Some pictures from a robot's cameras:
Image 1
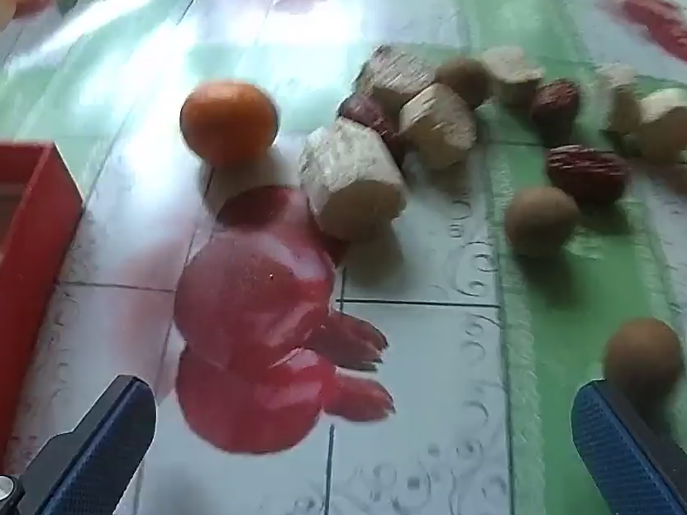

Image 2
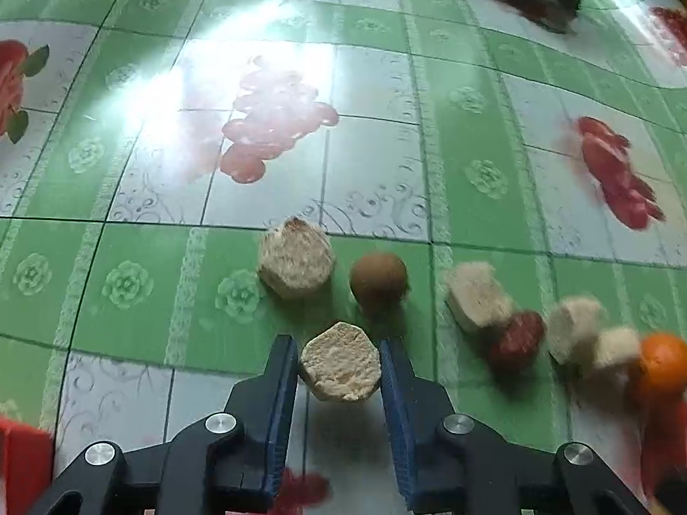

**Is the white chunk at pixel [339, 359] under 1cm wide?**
no

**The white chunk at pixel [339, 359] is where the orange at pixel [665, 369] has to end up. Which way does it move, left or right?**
left

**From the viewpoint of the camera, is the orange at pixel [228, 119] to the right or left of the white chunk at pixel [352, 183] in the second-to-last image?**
left

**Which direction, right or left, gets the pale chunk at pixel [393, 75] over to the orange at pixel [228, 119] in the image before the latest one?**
left

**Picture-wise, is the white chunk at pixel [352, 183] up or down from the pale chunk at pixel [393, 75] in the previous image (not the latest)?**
down

